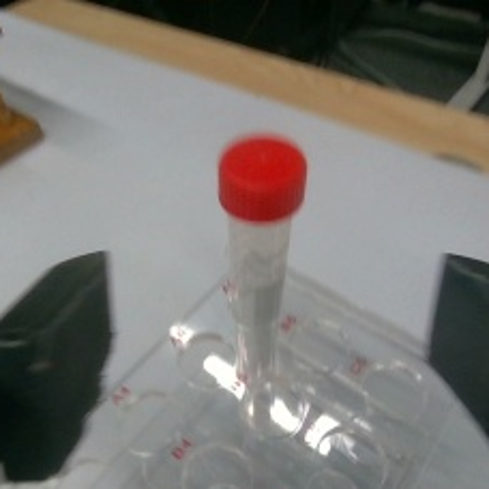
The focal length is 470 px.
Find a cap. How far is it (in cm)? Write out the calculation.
Position in the image: (260, 164)
Endpoints: (219, 179), (305, 179)
Span in the image = 305 - 219 = 86 px
Actual span ≈ 1.9 cm
Distance = focal length * actual span / span in the image = 470 * 1.9 / 86 = 10.4 cm
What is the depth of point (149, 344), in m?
0.224
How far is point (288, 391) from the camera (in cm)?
20.4
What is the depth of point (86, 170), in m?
0.315
